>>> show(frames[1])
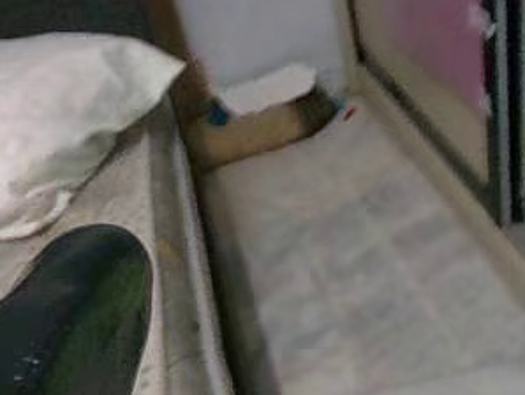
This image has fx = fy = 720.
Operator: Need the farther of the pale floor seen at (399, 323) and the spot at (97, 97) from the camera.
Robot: The pale floor seen at (399, 323), it's more distant.
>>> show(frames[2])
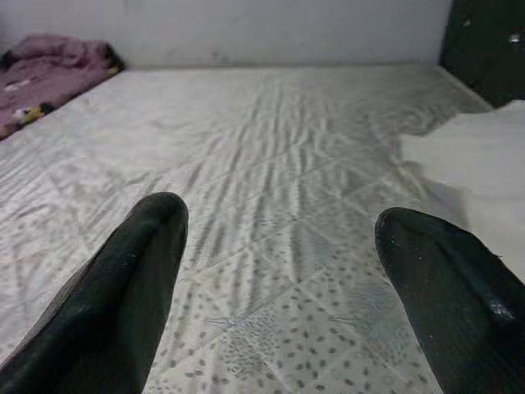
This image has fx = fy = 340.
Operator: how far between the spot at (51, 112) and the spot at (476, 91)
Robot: Around 126.5 centimetres, point to point.
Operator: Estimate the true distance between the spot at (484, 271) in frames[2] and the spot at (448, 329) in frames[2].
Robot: approx 1.5 centimetres
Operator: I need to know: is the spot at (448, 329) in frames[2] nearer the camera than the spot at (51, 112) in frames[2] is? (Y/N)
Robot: Y
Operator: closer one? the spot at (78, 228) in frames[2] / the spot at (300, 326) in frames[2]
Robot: The nearer one is the spot at (300, 326) in frames[2].
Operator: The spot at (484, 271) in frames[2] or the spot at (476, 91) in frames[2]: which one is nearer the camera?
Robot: Closer: the spot at (484, 271) in frames[2]
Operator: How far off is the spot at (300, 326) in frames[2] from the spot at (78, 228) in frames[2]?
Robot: roughly 40.2 centimetres
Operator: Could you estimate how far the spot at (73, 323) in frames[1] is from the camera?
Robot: Close to 7.5 centimetres.
